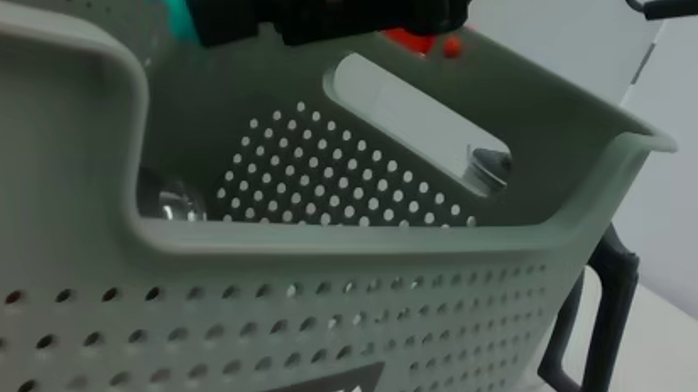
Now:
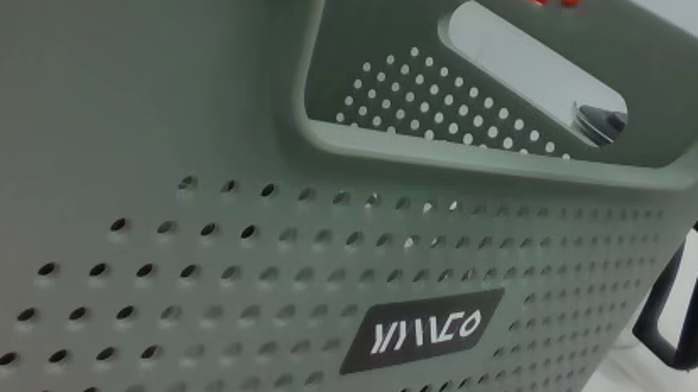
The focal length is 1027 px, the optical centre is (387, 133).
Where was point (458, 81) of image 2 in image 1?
[346, 135]
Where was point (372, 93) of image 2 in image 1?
[261, 150]
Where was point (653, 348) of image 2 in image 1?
[558, 388]
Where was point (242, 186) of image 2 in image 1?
[79, 294]
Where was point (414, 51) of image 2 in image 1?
[301, 106]
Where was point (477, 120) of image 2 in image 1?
[366, 174]
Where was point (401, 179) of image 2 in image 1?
[259, 268]
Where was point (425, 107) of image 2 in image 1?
[314, 162]
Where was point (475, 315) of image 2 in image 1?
[355, 391]
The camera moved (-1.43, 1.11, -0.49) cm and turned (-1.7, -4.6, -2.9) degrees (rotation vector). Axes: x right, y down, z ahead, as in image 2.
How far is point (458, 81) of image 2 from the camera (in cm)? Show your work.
Same point in image 1: (346, 135)
Lens distortion: small
Corrected for the turn = (346, 135) rotated by (1.7, 4.6, 2.9) degrees = (429, 105)
Disparity in x = 429 - 458 = -29 px
Pixels from centre = 429 - 387 = 42 px
Depth = (focal length · move right - pixels from centre · move ahead) / disparity = (1027 · (-1.43) - 42 · (-0.49)) / (-29) = (-1468.61 - (-20.58)) / (-29) = -1448.03 / (-29) = 49.9 cm
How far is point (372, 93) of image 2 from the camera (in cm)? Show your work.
Same point in image 1: (261, 150)
Lens distortion: small
Corrected for the turn = (261, 150) rotated by (1.7, 4.6, 2.9) degrees = (344, 115)
Disparity in x = 344 - 372 = -28 px
Pixels from centre = 344 - 387 = -43 px
Depth = (focal length · move right - pixels from centre · move ahead) / disparity = (1027 · (-1.43) - (-43) · (-0.49)) / (-28) = (-1468.61 - 21.07) / (-28) = -1489.68 / (-28) = 53.2 cm
